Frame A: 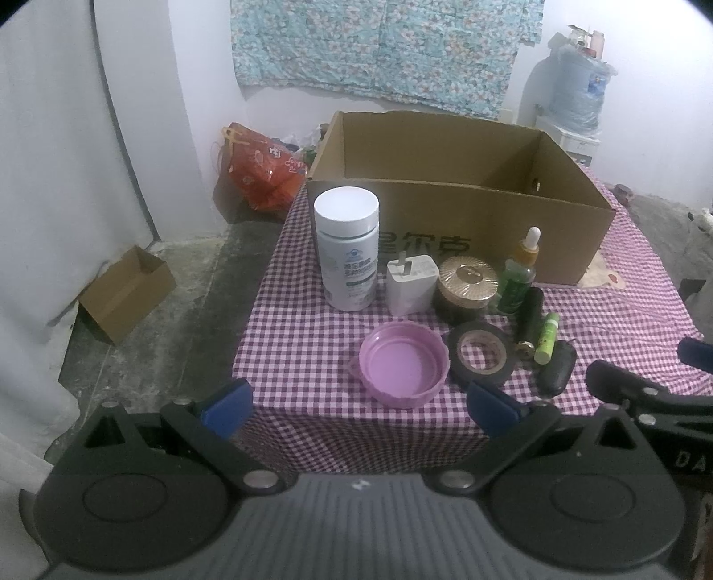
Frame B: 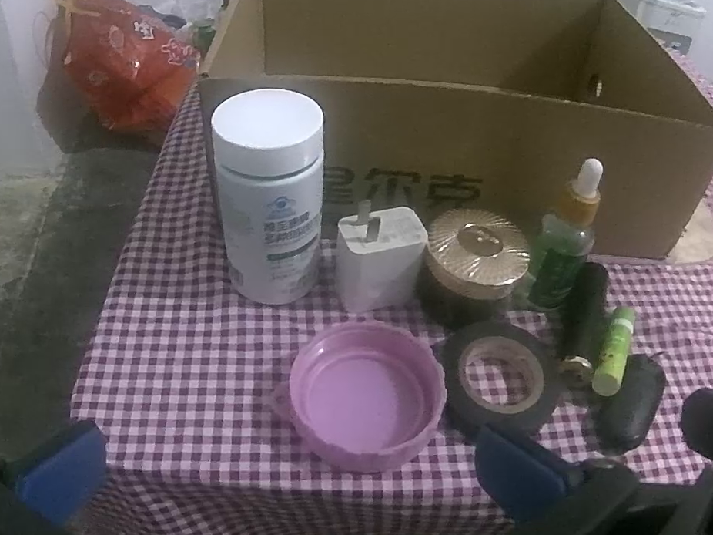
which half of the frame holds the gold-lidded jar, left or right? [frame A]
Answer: right
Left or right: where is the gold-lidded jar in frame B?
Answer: right
